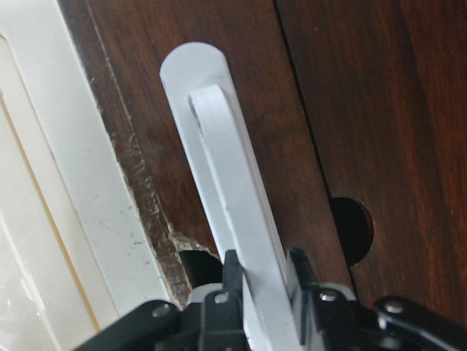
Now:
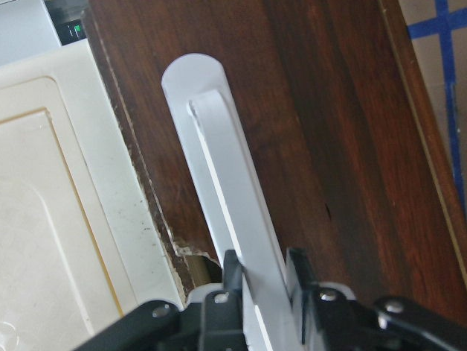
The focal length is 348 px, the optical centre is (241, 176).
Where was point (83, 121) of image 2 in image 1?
[47, 97]
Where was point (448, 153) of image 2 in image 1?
out of view
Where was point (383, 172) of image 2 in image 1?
[442, 173]
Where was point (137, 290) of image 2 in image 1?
hidden
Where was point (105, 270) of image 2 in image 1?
[84, 296]
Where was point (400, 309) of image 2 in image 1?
on the gripper
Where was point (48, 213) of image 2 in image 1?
[4, 223]
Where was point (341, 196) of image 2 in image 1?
[389, 203]
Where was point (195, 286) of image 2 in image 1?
hidden
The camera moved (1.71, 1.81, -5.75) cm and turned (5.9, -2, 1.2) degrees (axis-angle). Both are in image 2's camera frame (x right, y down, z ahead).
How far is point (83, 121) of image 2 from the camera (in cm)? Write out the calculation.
Match in image 1: (47, 97)
Lens distortion: small
Without the rotation = (47, 97) rotated by (-5.9, 2, -1.2) degrees = (65, 139)
Shift in x = 65 - 83 = -18 px
Pixels from centre = 65 - 241 = -176 px
Depth = (focal length * move right - pixels from centre * move ahead) / shift = (348 * 1.71 - (-176) * (-5.75)) / (-18) = (595.08 - 1012) / (-18) = -416.92 / (-18) = 23.2 cm
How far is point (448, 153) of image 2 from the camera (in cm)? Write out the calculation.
Match in image 1: out of view, so can't triangulate
Depth ~ 24.3 cm
